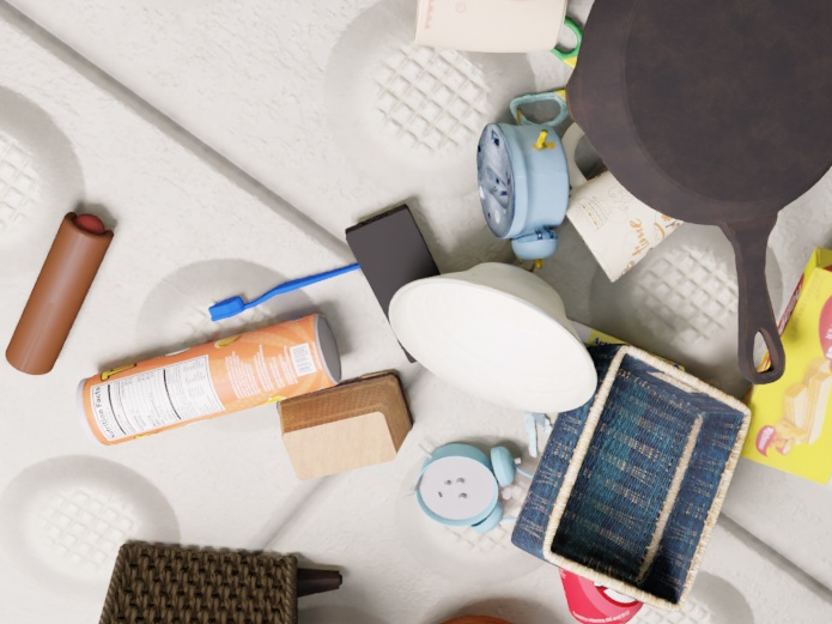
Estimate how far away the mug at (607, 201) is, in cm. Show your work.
Edges: (563, 135), (670, 234)
True size across the view ~ 11.6 cm
Size in pixels = sqrt((670 - 563)**2 + (234 - 135)**2) = 146 px
Focal length ~ 1100 px
Depth = focal length * true size / size in pixels = 1100 * 11.6 / 146 = 87.4 cm
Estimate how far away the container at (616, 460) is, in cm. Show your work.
Edges: (670, 362), (585, 579)
True size across the view ~ 19.6 cm
Size in pixels = sqrt((670 - 585)**2 + (579 - 362)**2) = 233 px
Depth = focal length * true size / size in pixels = 1100 * 19.6 / 233 = 92.5 cm
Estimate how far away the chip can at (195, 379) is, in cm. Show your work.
Edges: (85, 416), (337, 346)
True size across the view ~ 22.1 cm
Size in pixels = sqrt((337 - 85)**2 + (416 - 346)**2) = 262 px
Depth = focal length * true size / size in pixels = 1100 * 22.1 / 262 = 92.8 cm
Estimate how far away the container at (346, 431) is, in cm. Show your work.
Edges: (284, 446), (410, 409)
True size across the view ~ 11.3 cm
Size in pixels = sqrt((410 - 284)**2 + (446 - 409)**2) = 131 px
Depth = focal length * true size / size in pixels = 1100 * 11.3 / 131 = 94.9 cm
